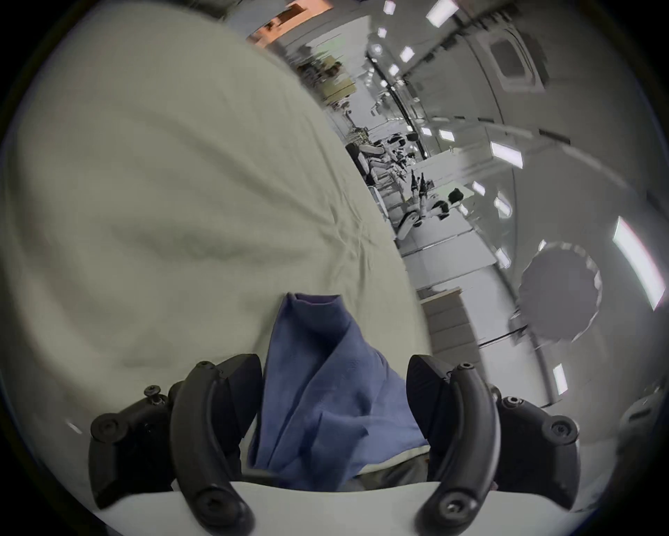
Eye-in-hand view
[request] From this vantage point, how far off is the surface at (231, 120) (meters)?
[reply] I'd estimate 0.160 m.
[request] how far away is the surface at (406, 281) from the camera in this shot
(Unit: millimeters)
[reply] The depth is 1094 mm.
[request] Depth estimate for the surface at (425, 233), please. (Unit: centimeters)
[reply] That's 398.0 cm.
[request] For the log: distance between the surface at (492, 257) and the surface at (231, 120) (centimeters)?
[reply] About 362.3 cm.
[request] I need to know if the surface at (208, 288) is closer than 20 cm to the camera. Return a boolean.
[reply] True
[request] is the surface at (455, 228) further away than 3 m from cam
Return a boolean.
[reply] True
